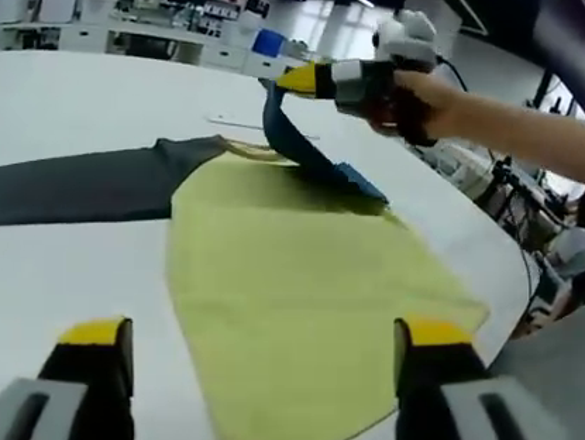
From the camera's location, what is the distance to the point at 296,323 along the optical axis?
9.28 inches

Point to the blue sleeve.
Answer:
(303, 147)

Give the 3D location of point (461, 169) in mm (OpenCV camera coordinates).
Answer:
(1506, -407, 2300)

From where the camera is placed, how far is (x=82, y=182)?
0.261 m

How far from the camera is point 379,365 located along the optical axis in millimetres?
227

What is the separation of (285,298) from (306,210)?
0.155m

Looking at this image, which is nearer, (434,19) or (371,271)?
(371,271)

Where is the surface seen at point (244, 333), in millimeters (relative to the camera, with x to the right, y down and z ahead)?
(-34, 85, 210)

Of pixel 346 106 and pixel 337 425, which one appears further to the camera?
pixel 346 106

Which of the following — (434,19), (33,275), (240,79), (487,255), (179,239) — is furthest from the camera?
(434,19)

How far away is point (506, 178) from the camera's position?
78.7 cm

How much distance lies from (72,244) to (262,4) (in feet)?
19.059

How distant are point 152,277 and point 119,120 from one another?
0.328 meters

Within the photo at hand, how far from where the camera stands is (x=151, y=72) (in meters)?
0.714

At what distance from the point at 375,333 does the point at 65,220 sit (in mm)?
306

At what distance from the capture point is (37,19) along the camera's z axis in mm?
1169

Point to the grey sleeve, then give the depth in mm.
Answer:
[35, 186], 222 mm

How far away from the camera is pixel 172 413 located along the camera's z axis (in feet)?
0.459

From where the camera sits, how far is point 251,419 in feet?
0.515
